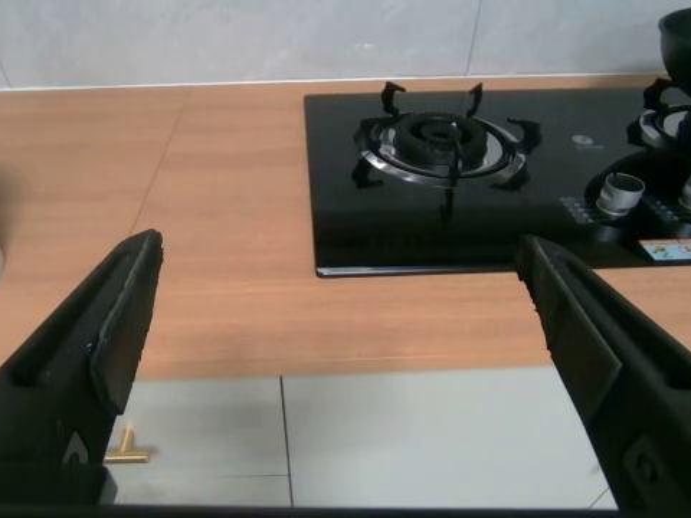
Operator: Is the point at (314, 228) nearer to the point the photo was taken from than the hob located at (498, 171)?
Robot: Yes
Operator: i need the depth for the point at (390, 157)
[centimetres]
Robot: Approx. 55.7 cm
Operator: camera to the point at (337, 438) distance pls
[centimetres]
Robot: Approx. 49.1 cm
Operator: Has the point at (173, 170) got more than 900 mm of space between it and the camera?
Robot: No
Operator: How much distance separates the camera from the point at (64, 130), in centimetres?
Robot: Approx. 60.0 cm
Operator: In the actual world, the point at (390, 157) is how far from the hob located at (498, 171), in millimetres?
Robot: Approx. 122 mm
